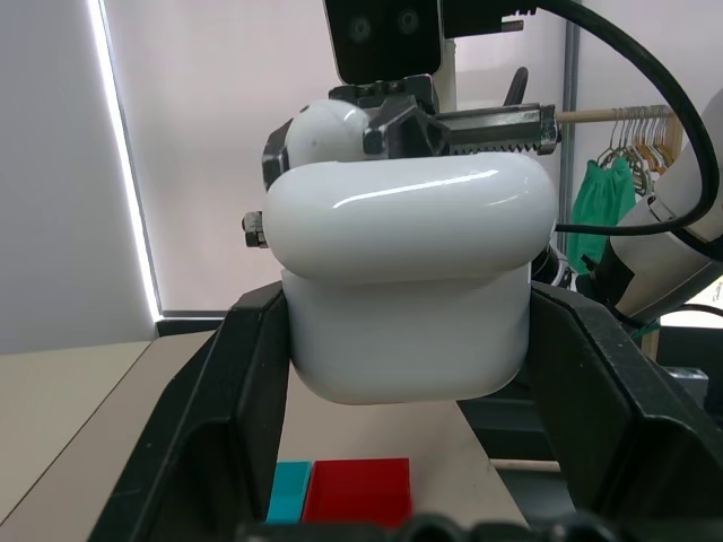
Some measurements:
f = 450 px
Operator: In terms of distance to the camera, which is greater: point <567, 269> or point <373, 277>?
a: point <567, 269>
b: point <373, 277>
Robot: a
Operator: Quick one: point <620, 392> or point <660, 312>, which is farther out from the camera?
a: point <660, 312>
b: point <620, 392>
Robot: a
Operator: For this image, determine the depth of point <156, 316>.
a: 118.2 cm
b: 65.8 cm
Robot: a
